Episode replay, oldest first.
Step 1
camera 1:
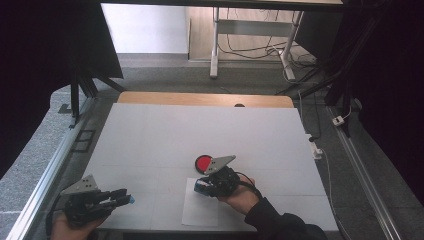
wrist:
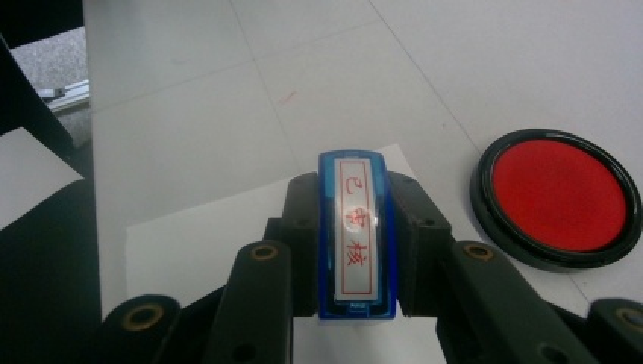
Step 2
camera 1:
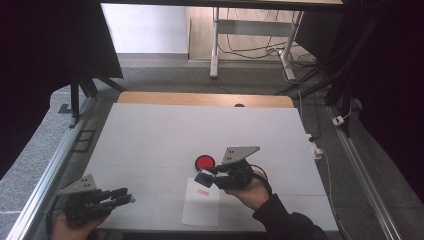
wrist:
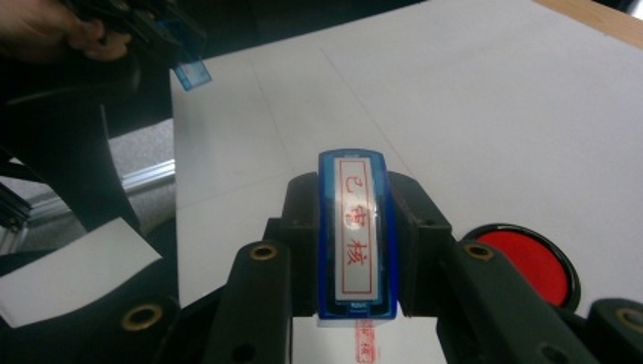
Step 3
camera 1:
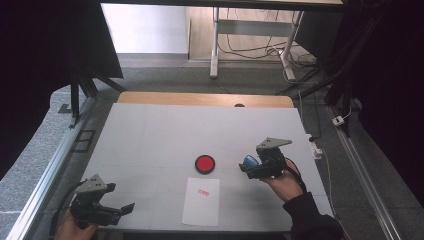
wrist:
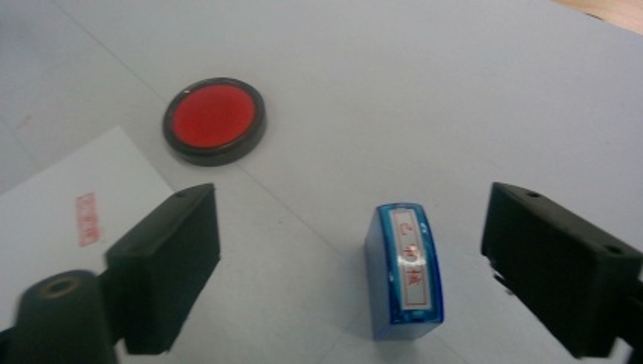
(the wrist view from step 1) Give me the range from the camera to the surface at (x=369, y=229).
84 mm
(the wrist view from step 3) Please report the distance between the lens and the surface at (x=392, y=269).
121 mm
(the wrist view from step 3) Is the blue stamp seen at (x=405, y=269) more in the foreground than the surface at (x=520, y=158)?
Yep
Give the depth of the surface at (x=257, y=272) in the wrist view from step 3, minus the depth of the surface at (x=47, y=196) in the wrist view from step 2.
-1138 mm
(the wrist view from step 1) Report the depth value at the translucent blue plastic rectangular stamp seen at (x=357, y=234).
83 mm
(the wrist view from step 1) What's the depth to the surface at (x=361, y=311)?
81 mm
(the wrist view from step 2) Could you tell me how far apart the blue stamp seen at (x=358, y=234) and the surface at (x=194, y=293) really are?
192 mm
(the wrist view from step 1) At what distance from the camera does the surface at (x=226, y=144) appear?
186 mm
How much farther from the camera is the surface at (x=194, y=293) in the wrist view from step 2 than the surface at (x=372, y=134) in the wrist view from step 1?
49 mm
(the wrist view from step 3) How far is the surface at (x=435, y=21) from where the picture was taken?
280 mm
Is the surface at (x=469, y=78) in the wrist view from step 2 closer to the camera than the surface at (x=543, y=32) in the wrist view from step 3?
Nope
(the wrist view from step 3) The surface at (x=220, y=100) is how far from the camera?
227 mm
